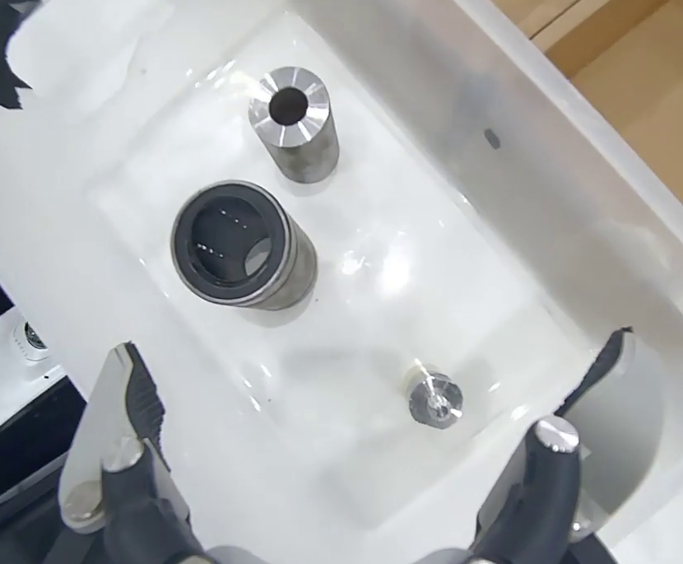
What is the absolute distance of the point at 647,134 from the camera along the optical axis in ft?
0.689

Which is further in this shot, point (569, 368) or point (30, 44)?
point (569, 368)

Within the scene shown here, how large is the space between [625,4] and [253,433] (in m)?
0.290

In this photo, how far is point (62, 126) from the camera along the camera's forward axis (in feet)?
0.690

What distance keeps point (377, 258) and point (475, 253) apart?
5.6cm

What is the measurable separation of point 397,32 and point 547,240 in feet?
0.383

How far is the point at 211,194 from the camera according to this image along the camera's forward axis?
0.564 ft

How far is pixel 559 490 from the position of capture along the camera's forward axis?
2.71 inches

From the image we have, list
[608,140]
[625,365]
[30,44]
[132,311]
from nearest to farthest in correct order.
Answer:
[625,365] < [608,140] < [30,44] < [132,311]

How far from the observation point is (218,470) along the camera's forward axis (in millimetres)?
229

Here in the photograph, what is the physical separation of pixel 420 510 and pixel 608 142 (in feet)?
0.677

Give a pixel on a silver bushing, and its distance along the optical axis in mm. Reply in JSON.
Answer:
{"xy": [296, 121], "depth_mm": 197}

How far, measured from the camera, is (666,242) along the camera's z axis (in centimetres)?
12.4

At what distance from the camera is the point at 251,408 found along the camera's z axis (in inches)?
9.11

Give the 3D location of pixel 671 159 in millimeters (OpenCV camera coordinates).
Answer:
(182, -69, 207)

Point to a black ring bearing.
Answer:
(243,247)

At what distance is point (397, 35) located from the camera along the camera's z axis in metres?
0.182

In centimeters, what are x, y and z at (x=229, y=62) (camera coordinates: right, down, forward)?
(-6.7, -13.0, 24.5)

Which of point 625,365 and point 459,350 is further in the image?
point 459,350
